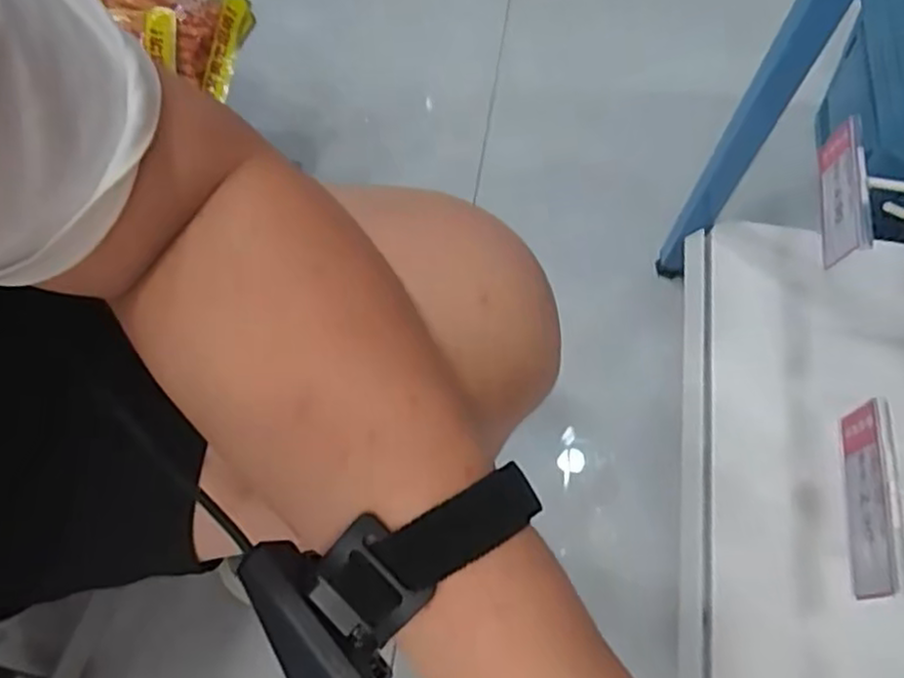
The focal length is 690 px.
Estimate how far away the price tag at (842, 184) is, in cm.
45.9
